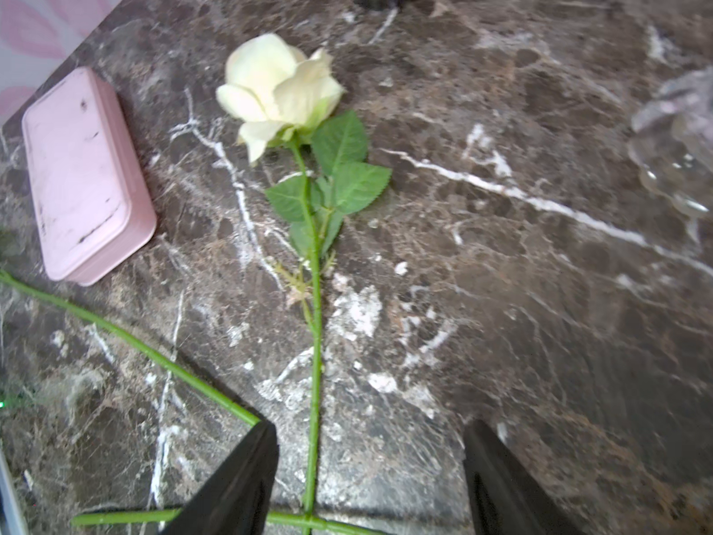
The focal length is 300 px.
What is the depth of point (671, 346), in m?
0.158
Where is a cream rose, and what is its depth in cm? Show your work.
Pixel: (280, 92)
Opposite edges: (229, 113), (331, 61)
Apparent size = sqrt((331 - 229)**2 + (113 - 61)**2) = 114 px
True size ~ 8.3 cm
Distance = focal length * true size / apparent size = 300 * 8.3 / 114 = 21.8 cm
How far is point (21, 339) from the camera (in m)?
0.266
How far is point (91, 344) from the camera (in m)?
0.247
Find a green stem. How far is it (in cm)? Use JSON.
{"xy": [30, 290], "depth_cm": 27.0}
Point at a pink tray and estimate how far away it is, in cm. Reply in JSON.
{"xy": [96, 220], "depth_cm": 23.6}
